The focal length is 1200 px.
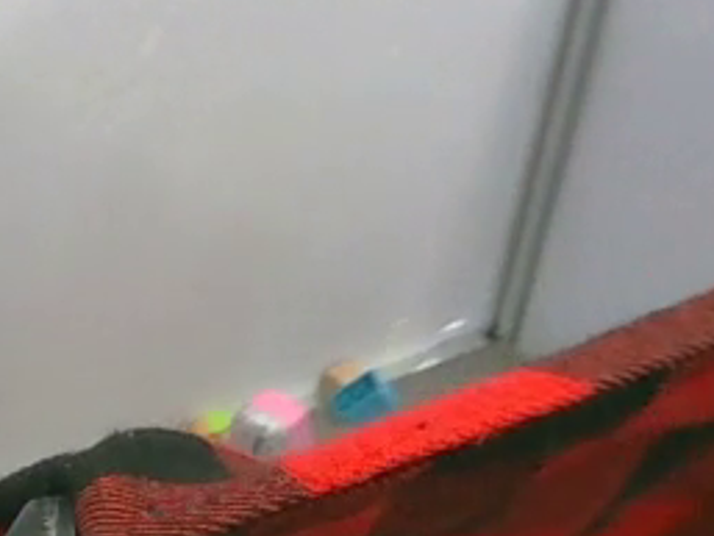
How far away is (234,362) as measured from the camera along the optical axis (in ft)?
3.576

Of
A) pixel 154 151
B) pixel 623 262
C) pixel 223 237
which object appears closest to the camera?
pixel 154 151

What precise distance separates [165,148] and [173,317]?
0.534 ft

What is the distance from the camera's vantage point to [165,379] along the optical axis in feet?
3.422

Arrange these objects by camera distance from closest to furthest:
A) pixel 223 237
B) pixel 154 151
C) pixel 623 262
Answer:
pixel 154 151 < pixel 223 237 < pixel 623 262

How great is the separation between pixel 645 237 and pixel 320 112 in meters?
0.328

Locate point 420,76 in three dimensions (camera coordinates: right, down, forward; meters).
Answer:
(0.048, -0.159, 1.058)

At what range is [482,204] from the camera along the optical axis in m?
1.200

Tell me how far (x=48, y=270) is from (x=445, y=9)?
0.393m

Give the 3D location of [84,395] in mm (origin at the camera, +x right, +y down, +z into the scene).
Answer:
(-229, 107, 989)

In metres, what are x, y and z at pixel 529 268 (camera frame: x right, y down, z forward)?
(0.163, 0.002, 1.259)

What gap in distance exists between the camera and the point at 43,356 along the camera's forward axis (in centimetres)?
93.6

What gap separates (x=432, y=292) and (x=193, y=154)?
365mm

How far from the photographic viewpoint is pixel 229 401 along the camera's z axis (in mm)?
1113

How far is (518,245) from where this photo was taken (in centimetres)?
124.9

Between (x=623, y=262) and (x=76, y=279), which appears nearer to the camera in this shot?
(x=76, y=279)

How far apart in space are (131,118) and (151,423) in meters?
0.305

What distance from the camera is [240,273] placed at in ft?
3.400

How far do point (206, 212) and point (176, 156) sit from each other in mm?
68

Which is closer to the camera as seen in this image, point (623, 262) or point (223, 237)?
point (223, 237)

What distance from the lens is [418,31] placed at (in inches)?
40.55

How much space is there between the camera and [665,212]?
44.10 inches
